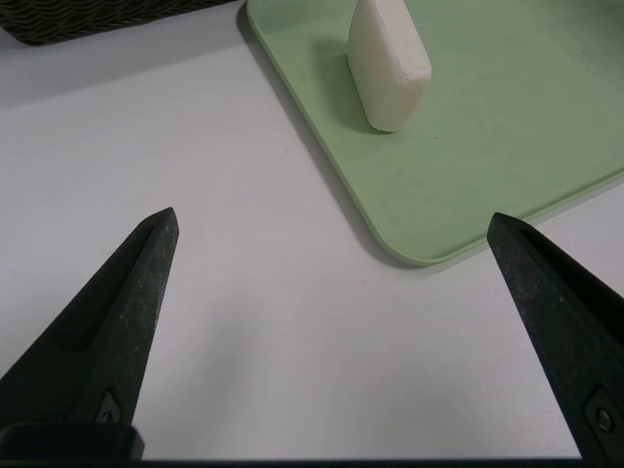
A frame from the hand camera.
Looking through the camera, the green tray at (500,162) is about 31 cm away.
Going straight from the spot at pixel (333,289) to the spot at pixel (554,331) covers 17 cm.
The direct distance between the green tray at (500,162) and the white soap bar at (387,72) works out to 11 cm.
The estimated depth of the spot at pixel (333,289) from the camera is 26 cm.
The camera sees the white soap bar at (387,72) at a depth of 27 cm.
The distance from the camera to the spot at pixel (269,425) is 22 cm.
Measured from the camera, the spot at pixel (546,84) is 35 cm away.
